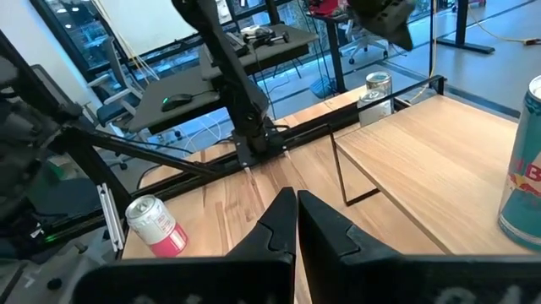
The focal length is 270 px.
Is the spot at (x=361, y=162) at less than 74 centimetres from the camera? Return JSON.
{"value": true}
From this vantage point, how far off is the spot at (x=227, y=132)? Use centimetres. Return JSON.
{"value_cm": 274.1}
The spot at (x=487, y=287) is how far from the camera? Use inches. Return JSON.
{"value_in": 1.4}
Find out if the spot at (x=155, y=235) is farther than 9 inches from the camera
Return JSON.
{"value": true}
